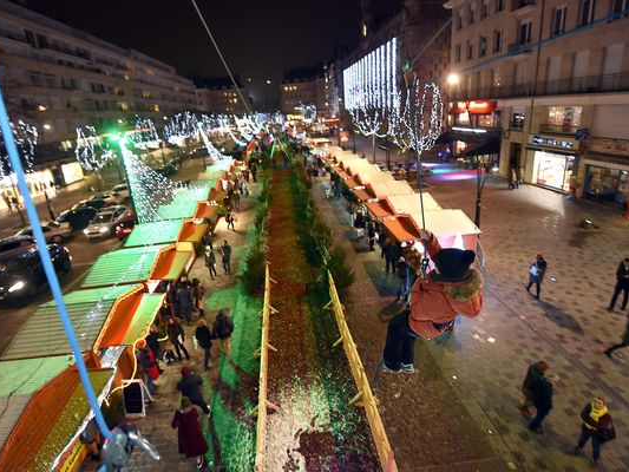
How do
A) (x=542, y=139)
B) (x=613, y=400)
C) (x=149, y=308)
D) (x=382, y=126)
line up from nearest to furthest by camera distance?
1. (x=613, y=400)
2. (x=149, y=308)
3. (x=542, y=139)
4. (x=382, y=126)

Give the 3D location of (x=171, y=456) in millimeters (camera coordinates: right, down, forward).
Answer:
(-2980, 4586, 7932)

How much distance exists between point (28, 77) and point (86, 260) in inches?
1437

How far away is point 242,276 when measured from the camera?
15.3m

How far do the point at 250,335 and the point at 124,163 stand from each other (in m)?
9.51

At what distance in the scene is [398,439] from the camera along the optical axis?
7.88m

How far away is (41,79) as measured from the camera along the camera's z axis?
4564cm

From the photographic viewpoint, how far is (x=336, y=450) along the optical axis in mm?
7700

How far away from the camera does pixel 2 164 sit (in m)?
33.4

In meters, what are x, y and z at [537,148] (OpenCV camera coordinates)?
(16.05, -6.34, 28.06)

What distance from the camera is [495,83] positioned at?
33.8 meters

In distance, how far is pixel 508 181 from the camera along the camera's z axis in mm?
30620

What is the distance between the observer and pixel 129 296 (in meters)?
10.2

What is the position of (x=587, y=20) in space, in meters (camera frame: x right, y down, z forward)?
(16.37, -12.95, 23.47)

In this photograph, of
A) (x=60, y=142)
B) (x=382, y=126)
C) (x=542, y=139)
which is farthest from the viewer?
(x=382, y=126)

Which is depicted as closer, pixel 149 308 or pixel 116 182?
pixel 149 308

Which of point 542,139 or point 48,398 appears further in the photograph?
point 542,139

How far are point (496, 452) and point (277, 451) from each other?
4234 millimetres

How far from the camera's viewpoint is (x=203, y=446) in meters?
7.30

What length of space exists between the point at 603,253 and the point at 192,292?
1662 centimetres

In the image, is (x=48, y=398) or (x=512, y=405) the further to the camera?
(x=512, y=405)

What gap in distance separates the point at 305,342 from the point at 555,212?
18.2 meters

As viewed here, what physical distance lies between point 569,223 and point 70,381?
2236cm
